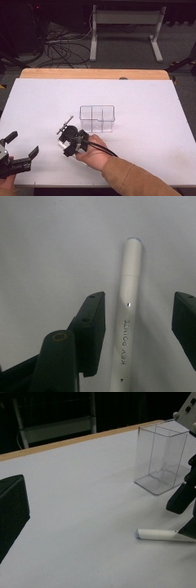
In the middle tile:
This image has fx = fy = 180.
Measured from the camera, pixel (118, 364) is 11.4 centimetres away.
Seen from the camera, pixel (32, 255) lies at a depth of 14.6 centimetres.
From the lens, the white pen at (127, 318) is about 11.7 centimetres away.
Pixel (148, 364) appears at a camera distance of 12.1 centimetres.
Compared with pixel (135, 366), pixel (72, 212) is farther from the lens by 2.4 centimetres.
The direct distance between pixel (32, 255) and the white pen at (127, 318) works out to 8.9 centimetres.
